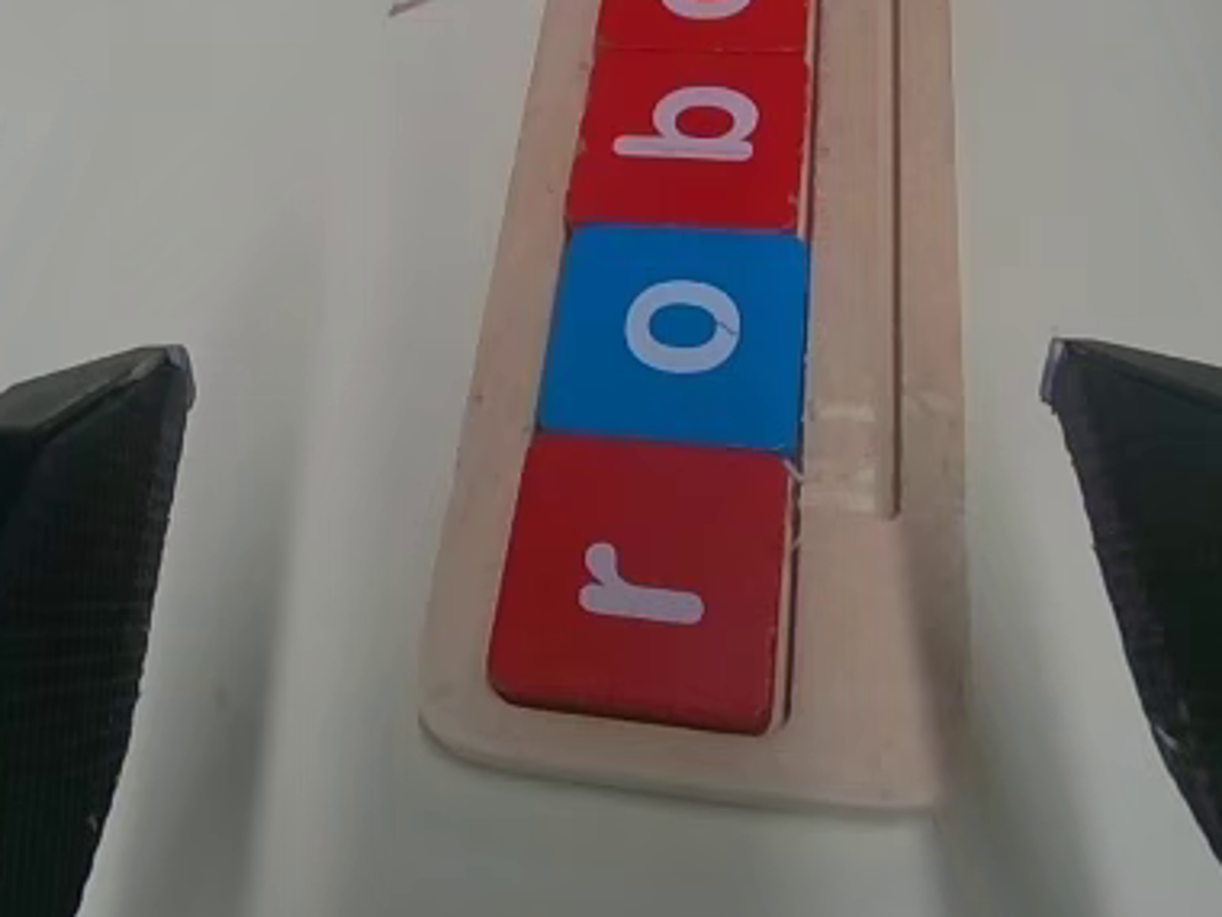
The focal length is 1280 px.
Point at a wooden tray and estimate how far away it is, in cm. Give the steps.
Location: (882, 304)
Edges: (491, 284), (957, 292)
Apparent span = √((957 − 491)² + (292 − 284)²) = 466 px
Actual span ≈ 5.5 cm
Distance from the camera = focal length × actual span / apparent span = 1280 × 5.5 / 466 = 15.1 cm
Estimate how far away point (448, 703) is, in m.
0.129
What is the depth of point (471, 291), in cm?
16.3
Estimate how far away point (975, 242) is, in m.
0.155
